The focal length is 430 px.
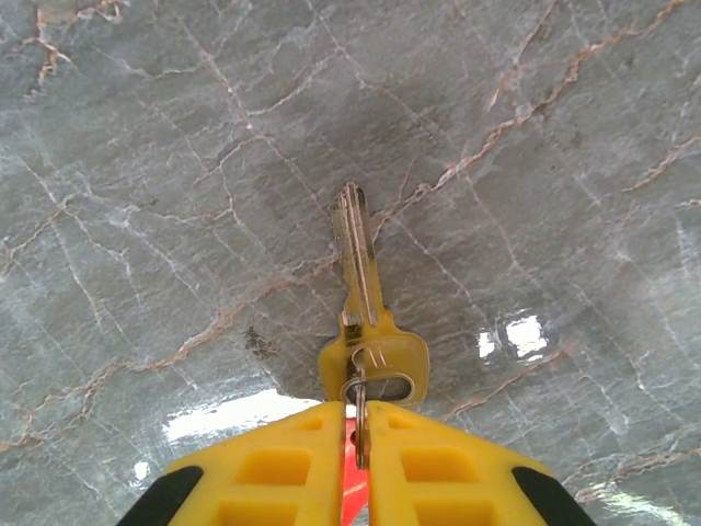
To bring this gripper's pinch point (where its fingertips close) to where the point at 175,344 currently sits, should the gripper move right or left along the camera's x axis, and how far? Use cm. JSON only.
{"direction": "left", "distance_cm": 4.2}

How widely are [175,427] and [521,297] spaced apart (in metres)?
0.089

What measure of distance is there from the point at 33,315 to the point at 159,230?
0.127 ft

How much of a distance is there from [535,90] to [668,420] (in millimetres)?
82

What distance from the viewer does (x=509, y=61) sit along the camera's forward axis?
0.267 ft

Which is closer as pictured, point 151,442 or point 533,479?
point 533,479

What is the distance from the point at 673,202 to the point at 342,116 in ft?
0.229

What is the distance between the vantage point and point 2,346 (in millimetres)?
102

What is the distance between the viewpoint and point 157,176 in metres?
0.090

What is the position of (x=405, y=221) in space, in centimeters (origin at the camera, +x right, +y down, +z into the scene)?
(1.1, -0.8, 9.0)

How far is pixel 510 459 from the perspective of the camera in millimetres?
65

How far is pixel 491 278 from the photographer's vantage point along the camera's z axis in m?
0.093

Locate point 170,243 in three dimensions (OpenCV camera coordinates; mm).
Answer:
(-40, -3, 94)

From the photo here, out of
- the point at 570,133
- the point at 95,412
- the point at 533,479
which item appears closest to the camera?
the point at 533,479

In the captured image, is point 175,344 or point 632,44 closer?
point 632,44

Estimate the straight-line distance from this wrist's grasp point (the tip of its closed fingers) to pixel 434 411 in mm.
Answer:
20

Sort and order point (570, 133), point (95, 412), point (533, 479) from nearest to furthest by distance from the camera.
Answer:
point (533, 479) < point (570, 133) < point (95, 412)

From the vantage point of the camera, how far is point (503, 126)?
3.32 inches

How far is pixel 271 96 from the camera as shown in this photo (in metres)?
0.085

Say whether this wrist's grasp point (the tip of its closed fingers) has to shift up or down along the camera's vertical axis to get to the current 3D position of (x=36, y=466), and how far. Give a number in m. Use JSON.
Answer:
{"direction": "down", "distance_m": 0.019}

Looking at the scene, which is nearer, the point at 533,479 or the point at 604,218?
the point at 533,479

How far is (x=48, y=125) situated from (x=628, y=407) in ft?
0.467

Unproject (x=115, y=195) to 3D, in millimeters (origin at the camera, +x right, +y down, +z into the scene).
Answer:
(-51, -14, 91)

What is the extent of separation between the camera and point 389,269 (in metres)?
0.093

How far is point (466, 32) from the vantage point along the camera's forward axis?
0.080 m

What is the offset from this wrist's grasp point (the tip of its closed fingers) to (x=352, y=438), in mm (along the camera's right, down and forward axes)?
(-1, 7, 7)

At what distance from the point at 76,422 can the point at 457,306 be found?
9.8cm
